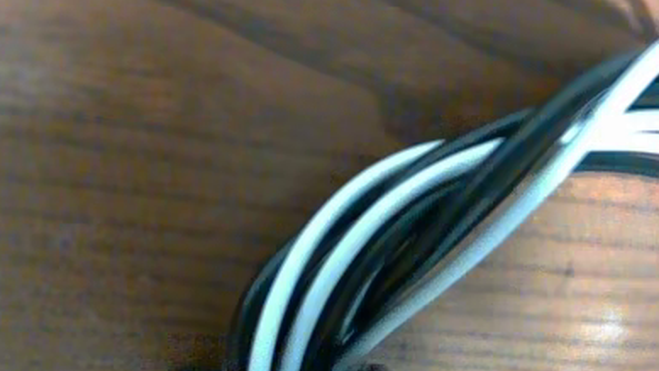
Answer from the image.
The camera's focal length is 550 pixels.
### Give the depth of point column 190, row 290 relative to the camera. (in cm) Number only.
9.2

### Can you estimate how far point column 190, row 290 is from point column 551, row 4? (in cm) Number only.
8.4

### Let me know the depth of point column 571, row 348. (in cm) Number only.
12.1

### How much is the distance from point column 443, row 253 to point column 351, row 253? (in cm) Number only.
1.4

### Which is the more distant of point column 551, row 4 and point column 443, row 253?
point column 551, row 4

